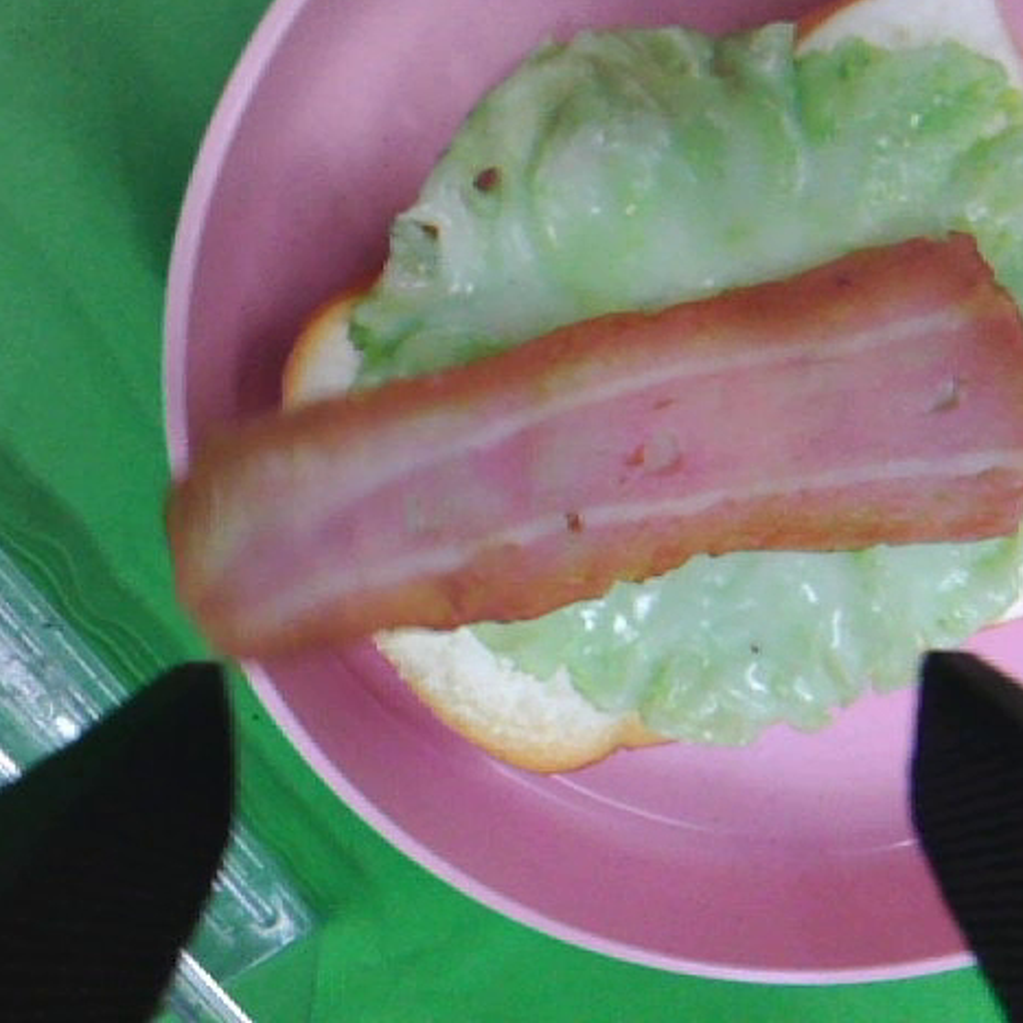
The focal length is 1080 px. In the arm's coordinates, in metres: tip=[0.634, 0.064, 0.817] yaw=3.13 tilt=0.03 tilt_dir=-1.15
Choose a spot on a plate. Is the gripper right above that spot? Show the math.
Plate: pixel (765, 859)
Spot straight below the gripper: (568, 601)
Offset right in the image ≈ 0.040 m
Offset up in the image ≈ -0.074 m
Image right, in the arm's axes = (cos(yaw), sin(yaw)) = (cos(3.13), sin(3.13)) = (-1.000, 0.012)
Image up, in the arm's axes = (-sin(yaw), cos(yaw)) = (-0.012, -1.000)
Move = offset right · image right + offset up · image up = 0.040 · (-1.000, 0.012) + (-0.074) · (-0.012, -1.000) = (-0.039, 0.074) m
Goal = tip + move = (0.634, 0.064) + (-0.039, 0.074) = (0.595, 0.138) m
Distance to move = √((-0.039)² + 0.074²) = 0.084 m
Lined up (within 0.02 m)? 0.084 ≥ 0.02, so no
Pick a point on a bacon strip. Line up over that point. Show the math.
Bacon strip: pixel (868, 399)
Spot straight below the gripper: (568, 601)
Offset right in the image ≈ 0.040 m
Offset up in the image ≈ 0.029 m
Image right, in the arm's axes = (cos(yaw), sin(yaw)) = (cos(3.13), sin(3.13)) = (-1.000, 0.012)
Image up, in the arm's axes = (-sin(yaw), cos(yaw)) = (-0.012, -1.000)
Move = offset right · image right + offset up · image up = 0.040 · (-1.000, 0.012) + 0.029 · (-0.012, -1.000) = (-0.040, -0.029) m
Goal = tip + move = (0.634, 0.064) + (-0.040, -0.029) = (0.594, 0.035) m
Distance to move = √((-0.040)² + (-0.029)²) = 0.049 m
Lined up before the move (within 0.02 m)? 0.049 ≥ 0.02, so no
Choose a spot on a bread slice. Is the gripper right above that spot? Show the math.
Bread slice: pixel (526, 721)
Spot straight below the gripper: (568, 601)
Offset right in the image ≈ -0.007 m
Offset up in the image ≈ -0.040 m
Image right, in the arm's axes = (cos(yaw), sin(yaw)) = (cos(3.13), sin(3.13)) = (-1.000, 0.012)
Image up, in the arm's axes = (-sin(yaw), cos(yaw)) = (-0.012, -1.000)
Move = offset right · image right + offset up · image up = -0.007 · (-1.000, 0.012) + (-0.040) · (-0.012, -1.000) = (0.007, 0.040) m
Goal = tip + move = (0.634, 0.064) + (0.007, 0.040) = (0.641, 0.104) m
Distance to move = √(0.007² + 0.040²) = 0.041 m
Lined up (within 0.02 m)? 0.041 ≥ 0.02, so no
